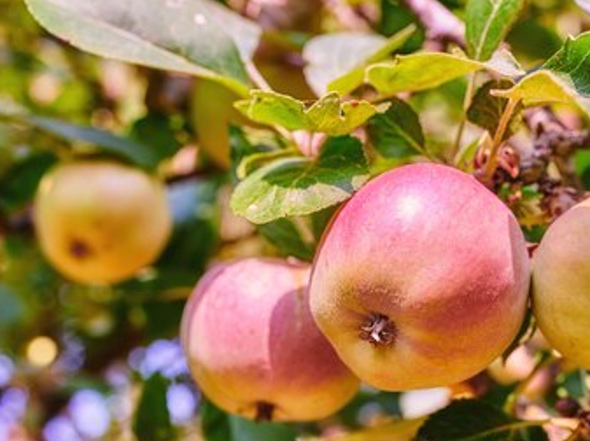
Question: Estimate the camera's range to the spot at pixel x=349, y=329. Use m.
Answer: 0.344

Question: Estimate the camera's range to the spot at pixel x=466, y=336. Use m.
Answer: 0.334

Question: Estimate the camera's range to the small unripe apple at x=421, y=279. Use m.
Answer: 0.330

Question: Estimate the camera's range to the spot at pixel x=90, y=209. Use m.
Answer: 0.547

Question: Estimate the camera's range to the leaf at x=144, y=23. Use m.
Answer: 0.418

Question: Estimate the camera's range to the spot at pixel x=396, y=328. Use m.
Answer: 0.338

